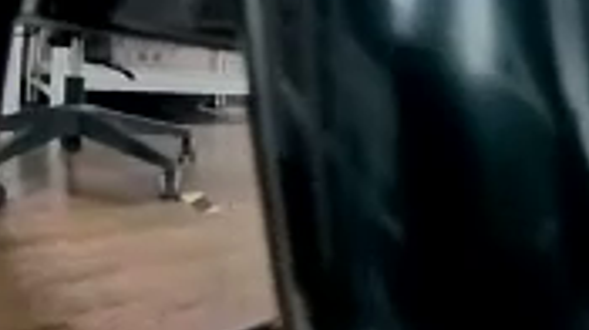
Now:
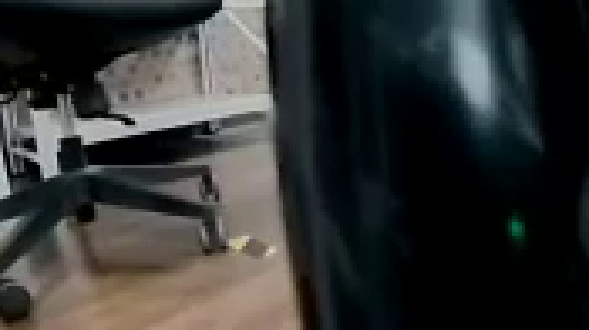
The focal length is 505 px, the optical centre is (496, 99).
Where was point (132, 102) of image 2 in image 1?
[147, 62]
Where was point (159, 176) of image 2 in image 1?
[144, 128]
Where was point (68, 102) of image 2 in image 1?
[80, 47]
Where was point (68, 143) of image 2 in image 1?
[72, 81]
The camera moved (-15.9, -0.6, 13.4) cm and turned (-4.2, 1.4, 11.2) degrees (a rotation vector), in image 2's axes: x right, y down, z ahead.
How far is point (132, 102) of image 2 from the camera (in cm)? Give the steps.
Same point in image 1: (147, 62)
Lens distortion: too large to triangulate
Depth: about 205.7 cm
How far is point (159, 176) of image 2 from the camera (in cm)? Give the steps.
Same point in image 1: (144, 128)
Lens distortion: too large to triangulate
Depth: about 104.4 cm
